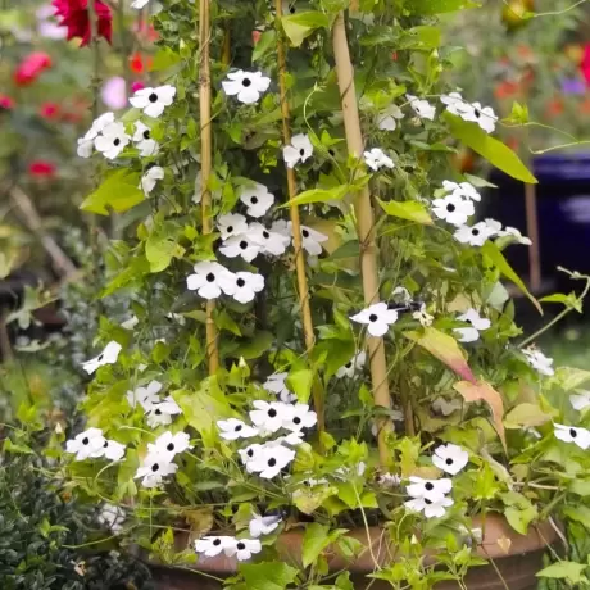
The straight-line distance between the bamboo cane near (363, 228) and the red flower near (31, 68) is 5.0 ft.
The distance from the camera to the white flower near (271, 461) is 4.0 ft.
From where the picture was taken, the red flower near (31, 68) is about 8.8 ft away.
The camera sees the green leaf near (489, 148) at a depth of 4.4 ft.
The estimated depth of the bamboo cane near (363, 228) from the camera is 4.2 ft.
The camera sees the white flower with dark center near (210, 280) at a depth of 4.2 ft.
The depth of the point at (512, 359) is 4.5 ft.
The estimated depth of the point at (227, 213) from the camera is 4.3 ft.
